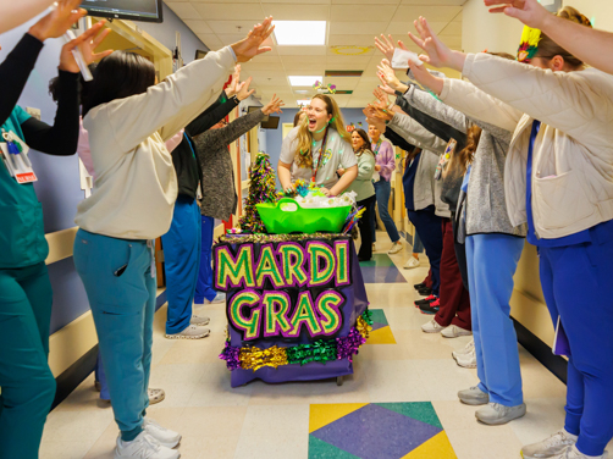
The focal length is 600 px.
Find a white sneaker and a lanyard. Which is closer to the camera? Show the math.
White sneaker: at (143, 454), depth ≈ 232.6 cm
Lanyard: at (320, 153), depth ≈ 405.5 cm
Comparison: 232.6 < 405.5
Answer: white sneaker
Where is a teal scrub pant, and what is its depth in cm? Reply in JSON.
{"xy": [12, 363], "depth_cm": 179.3}
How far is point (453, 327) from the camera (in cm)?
374.2
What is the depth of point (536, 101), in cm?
190.9
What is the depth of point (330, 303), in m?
2.926
